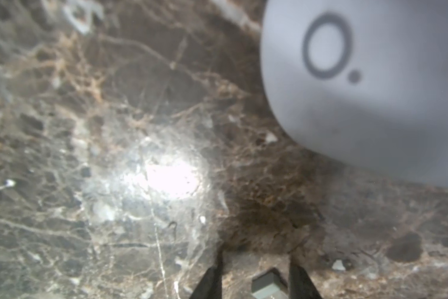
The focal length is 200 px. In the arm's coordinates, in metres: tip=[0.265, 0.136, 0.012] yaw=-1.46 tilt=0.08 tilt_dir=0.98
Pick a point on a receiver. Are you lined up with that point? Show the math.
Receiver: at (268, 289)
Where the gripper would land: (253, 270)
Offset right in the picture ≈ 0.007 m
Offset up in the picture ≈ -0.008 m
Picture right, in the arm's axes = (cos(yaw), sin(yaw)) = (cos(-1.46), sin(-1.46)) = (0.111, -0.994)
Picture up, in the arm's axes = (-sin(yaw), cos(yaw)) = (0.994, 0.111)
Move = offset right × picture right + offset up × picture up = 0.007 × (0.111, -0.994) + (-0.008) × (0.994, 0.111) = (-0.007, -0.008) m
Target = tip + move = (0.265, 0.136) + (-0.007, -0.008) = (0.258, 0.128) m
Distance to move = √((-0.007)² + (-0.008)²) = 0.011 m
Lined up (within 0.02 m)? 0.011 < 0.02, so yes
